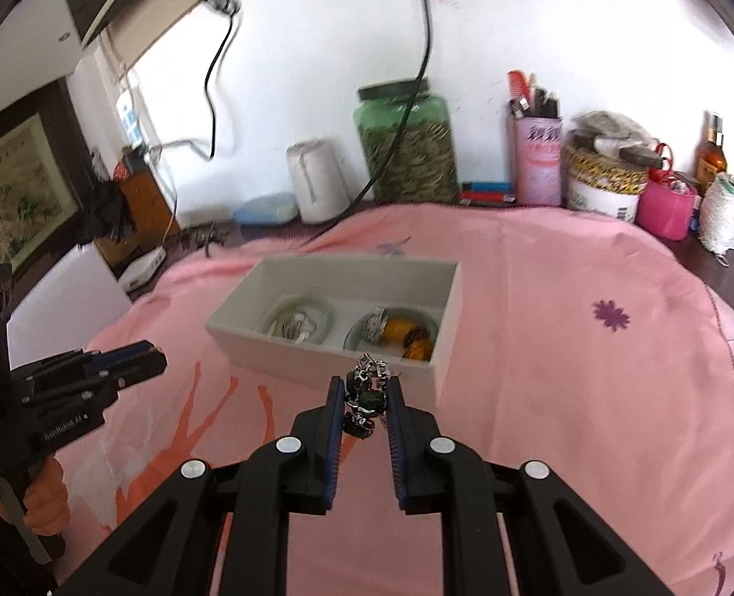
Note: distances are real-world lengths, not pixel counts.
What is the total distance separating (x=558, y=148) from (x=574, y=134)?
0.037m

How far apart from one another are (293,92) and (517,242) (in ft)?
1.206

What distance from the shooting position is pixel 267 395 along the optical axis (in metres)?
0.215

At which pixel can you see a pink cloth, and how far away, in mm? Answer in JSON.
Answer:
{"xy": [567, 384], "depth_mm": 160}

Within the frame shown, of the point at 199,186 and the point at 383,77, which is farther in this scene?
the point at 199,186

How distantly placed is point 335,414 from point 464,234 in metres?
0.268

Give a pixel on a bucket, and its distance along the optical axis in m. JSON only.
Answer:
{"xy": [605, 183], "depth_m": 0.232}

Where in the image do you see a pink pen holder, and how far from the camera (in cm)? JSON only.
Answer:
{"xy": [537, 155], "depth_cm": 27.7}

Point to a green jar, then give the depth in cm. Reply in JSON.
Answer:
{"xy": [406, 143], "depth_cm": 30.3}

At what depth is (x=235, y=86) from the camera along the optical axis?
38.0cm

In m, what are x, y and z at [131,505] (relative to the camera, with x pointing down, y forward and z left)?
(0.159, 0.145, 0.184)

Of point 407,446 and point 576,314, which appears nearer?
point 407,446

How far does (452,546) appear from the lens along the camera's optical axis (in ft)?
0.144

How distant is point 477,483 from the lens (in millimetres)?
59

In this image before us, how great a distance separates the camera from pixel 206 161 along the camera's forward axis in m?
0.502

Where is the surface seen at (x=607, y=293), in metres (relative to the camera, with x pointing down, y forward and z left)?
(-0.006, 0.204, -0.205)

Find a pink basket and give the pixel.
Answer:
(665, 211)

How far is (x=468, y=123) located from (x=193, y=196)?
564mm

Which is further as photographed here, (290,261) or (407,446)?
(290,261)

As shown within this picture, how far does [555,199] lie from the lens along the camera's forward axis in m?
0.304

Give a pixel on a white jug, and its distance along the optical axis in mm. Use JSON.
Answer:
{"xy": [319, 181], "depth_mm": 397}

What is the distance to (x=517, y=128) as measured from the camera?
0.275m

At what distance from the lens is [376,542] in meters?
0.122
